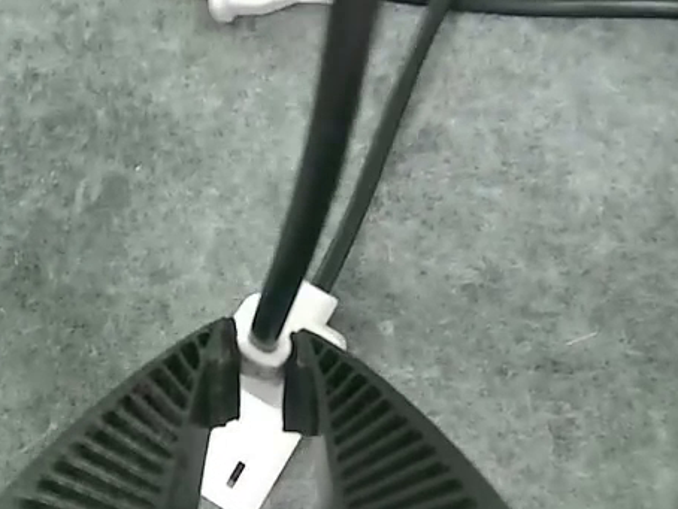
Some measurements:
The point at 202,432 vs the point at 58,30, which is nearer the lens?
the point at 202,432
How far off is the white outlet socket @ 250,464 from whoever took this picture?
I'd say 0.174m.
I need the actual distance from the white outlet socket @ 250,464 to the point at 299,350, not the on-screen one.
My estimate is 0.063m.
